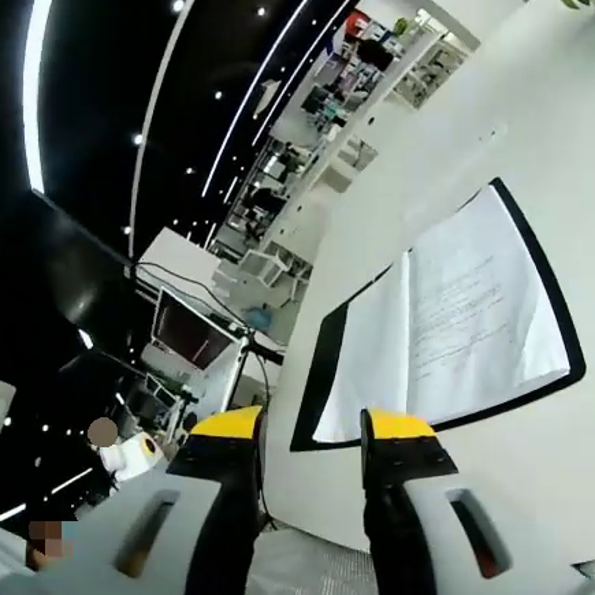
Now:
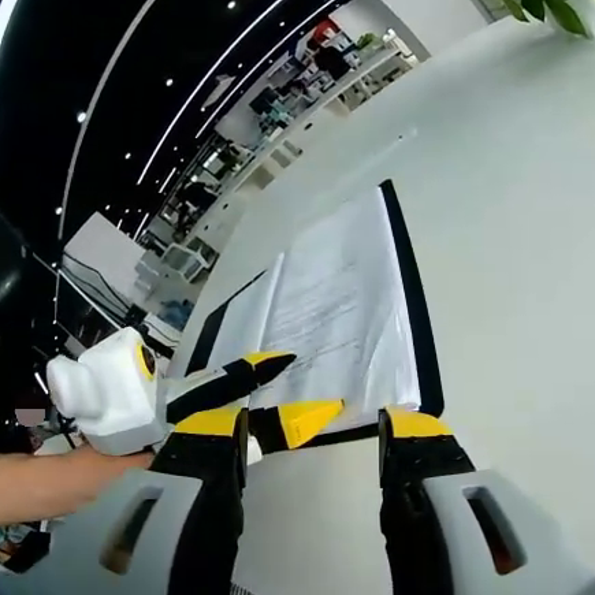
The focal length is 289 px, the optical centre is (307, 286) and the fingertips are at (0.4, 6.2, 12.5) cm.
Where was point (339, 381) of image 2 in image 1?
[500, 361]
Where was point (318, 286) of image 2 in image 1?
[459, 280]
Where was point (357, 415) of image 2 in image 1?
[517, 386]
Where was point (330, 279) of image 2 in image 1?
[470, 273]
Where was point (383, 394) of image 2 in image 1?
[541, 364]
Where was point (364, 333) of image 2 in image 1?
[515, 317]
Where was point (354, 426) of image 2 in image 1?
[516, 395]
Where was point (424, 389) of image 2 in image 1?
[570, 355]
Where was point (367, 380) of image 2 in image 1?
[525, 356]
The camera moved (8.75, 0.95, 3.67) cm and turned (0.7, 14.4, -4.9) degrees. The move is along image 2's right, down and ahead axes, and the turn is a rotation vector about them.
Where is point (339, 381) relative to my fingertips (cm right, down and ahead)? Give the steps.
In image 1: (500, 361)
Lens distortion: too large to triangulate
Depth by eye ≈ 20.9 cm
Right of the camera ≈ 2.4 cm
Down from the camera ≈ 7.2 cm
From the fingertips = (right, down, depth) - fingertips = (2.4, 7.2, 20.9) - (0.4, 6.2, 12.5) = (2.0, 1.0, 8.4) cm
Between the fingers? no
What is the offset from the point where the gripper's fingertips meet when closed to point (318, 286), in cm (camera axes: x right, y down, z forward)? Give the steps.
In image 1: (459, 280)
Lens distortion: too large to triangulate
Depth by eye ≈ 32.2 cm
Right of the camera = (x - centre x) * depth / focal length = (318 - 307) * 32.2 / 289 = 1.2 cm
Down from the camera = (y - centre y) * depth / focal length = (286 - 286) * 32.2 / 289 = 0.0 cm
From the fingertips = (right, down, depth) - fingertips = (1.2, 0.0, 32.2) - (0.4, 6.2, 12.5) = (0.8, -6.2, 19.7) cm
Between the fingers? no
